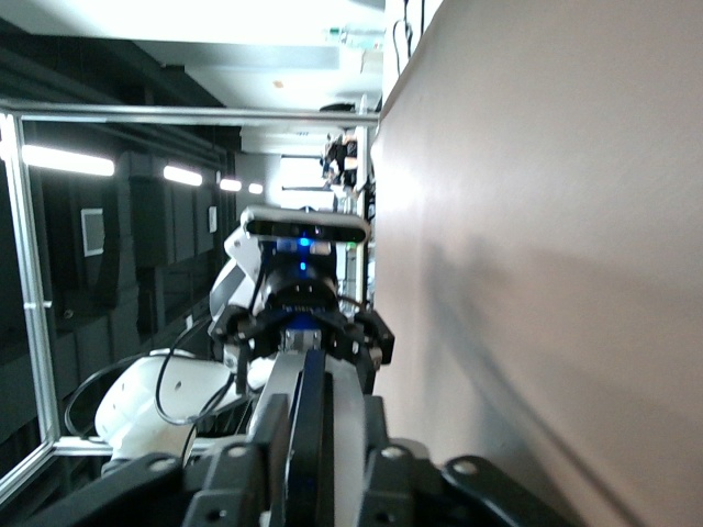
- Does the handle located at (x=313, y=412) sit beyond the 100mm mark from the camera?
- Yes.
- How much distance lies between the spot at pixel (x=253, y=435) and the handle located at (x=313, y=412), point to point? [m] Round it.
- Around 0.05m.
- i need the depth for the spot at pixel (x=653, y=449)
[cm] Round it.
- Close to 18cm.
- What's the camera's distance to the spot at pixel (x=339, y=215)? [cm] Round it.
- Estimated at 35cm.
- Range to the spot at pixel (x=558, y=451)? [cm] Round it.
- I'd estimate 25cm.
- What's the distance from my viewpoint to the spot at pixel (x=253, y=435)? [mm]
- I'd say 130mm.
